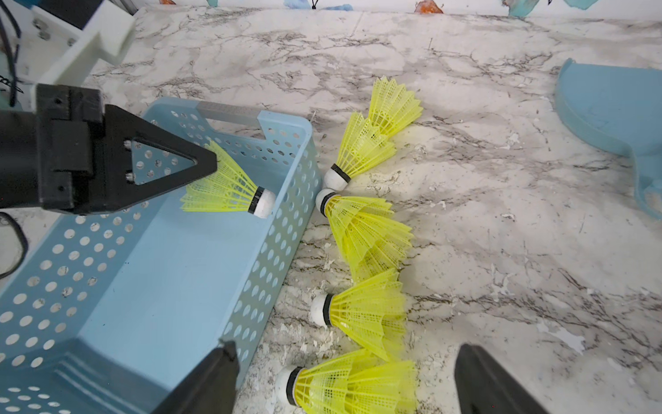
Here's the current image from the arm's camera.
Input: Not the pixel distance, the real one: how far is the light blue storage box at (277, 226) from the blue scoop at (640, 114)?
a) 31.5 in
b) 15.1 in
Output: b
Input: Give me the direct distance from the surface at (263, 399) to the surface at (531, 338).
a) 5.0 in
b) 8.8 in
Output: b
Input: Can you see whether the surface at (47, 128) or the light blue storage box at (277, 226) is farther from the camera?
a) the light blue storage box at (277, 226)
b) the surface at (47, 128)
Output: a
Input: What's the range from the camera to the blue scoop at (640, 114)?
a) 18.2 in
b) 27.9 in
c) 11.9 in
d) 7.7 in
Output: c
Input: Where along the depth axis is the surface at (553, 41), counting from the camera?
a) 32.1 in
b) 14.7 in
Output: b
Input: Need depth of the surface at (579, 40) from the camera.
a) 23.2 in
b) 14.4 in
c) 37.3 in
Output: b
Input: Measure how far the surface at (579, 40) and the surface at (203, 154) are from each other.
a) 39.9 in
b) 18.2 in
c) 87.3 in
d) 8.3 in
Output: b
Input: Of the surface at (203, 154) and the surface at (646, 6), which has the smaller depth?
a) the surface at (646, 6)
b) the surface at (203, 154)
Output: b
